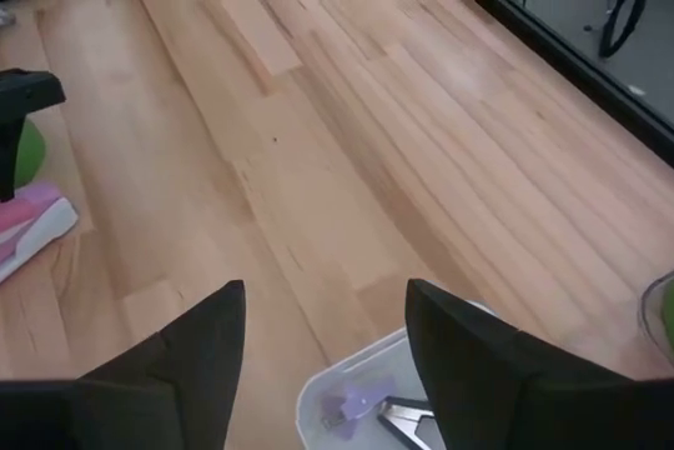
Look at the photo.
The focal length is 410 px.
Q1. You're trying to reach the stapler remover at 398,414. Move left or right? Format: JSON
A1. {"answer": "right"}

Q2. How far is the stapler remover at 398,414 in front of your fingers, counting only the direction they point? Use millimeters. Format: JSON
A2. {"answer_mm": 126}

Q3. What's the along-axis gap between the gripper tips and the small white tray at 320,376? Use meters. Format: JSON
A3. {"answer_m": 0.093}

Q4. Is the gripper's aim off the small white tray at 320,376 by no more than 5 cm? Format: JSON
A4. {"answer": false}

